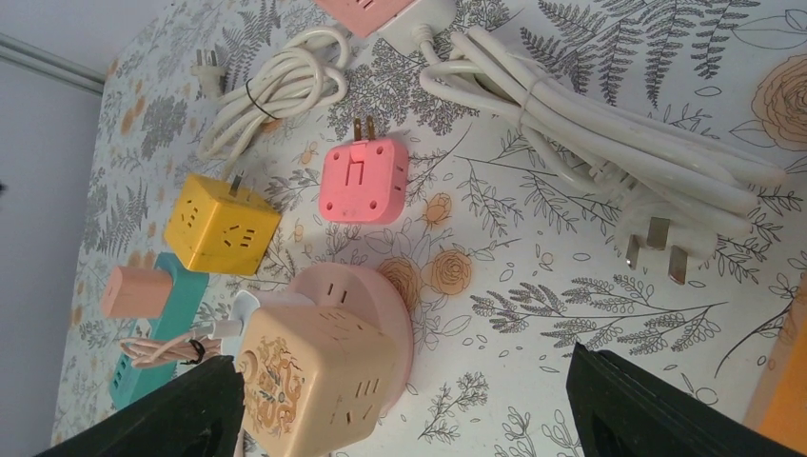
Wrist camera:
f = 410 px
Input: In image pixel coordinates, with x growing rightward, does the yellow cube adapter at pixel column 223, row 223 have a smaller x value than the pink plug at pixel column 365, row 171?
A: no B: yes
Output: B
Input: Which vertical edge of the picture, left or right, is furthest from the yellow cube adapter at pixel column 223, row 223?
A: left B: right
Output: B
